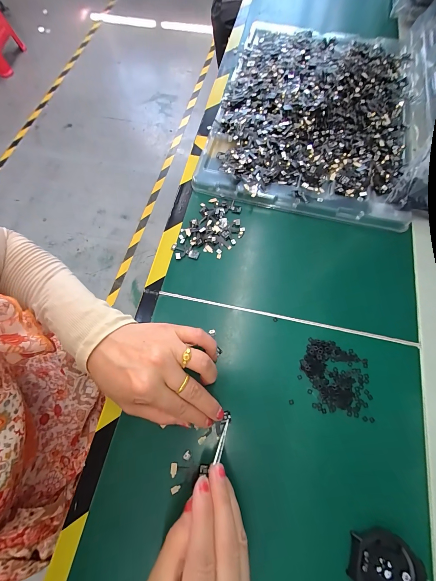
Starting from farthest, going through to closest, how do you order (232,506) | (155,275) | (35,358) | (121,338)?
1. (35,358)
2. (155,275)
3. (121,338)
4. (232,506)

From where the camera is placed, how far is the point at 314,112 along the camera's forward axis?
34.7cm

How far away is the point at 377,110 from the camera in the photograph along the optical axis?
13.79 inches

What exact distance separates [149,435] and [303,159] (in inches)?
14.67

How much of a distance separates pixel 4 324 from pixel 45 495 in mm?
247

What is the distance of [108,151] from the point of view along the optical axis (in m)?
1.461

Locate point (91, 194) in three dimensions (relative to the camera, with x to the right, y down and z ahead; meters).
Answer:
(-0.700, -0.532, 1.344)

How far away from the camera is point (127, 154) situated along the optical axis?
143.7 centimetres

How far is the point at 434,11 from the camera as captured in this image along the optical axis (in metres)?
0.400

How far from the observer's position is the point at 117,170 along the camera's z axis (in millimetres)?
1391

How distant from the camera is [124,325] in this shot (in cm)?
23.5

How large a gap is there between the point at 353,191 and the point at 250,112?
0.617ft

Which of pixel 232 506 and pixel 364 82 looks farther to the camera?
pixel 364 82

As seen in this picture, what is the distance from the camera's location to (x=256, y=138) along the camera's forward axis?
0.334 meters

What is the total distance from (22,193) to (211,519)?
1.756 m

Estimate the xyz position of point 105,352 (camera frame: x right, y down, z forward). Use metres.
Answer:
(-0.098, 0.054, 0.212)

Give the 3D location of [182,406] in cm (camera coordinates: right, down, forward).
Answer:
(-3.1, 10.0, 20.8)

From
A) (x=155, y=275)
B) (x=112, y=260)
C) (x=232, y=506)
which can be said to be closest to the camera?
(x=232, y=506)

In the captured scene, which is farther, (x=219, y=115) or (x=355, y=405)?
(x=219, y=115)

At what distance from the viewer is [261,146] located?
0.330 meters

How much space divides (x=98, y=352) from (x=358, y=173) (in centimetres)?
36.6

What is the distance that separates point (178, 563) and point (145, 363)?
13.0 cm

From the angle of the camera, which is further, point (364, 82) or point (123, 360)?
point (364, 82)
